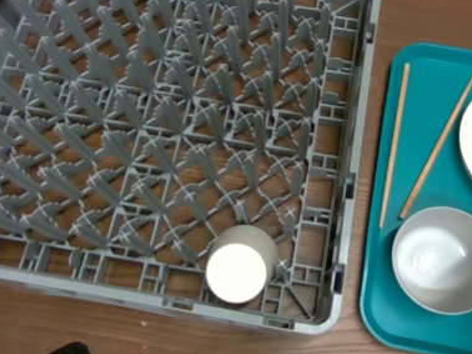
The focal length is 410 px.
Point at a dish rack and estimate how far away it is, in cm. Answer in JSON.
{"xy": [145, 123], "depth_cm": 51.3}
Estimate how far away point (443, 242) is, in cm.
49.0
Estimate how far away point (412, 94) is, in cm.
55.1
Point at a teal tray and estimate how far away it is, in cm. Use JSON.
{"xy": [461, 338], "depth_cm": 46.7}
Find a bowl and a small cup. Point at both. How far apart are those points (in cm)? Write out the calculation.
Bowl: at (445, 253), depth ≈ 48.7 cm
Small cup: at (242, 260), depth ≈ 37.4 cm
Offset in the image plane ≈ 23.0 cm
Depth offset = 48.7 − 37.4 = 11.3 cm
Straight-line distance = √(offset in the image plane² + depth offset²) = √(23.0² + 11.3²) = 25.6 cm
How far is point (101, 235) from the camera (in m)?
0.462
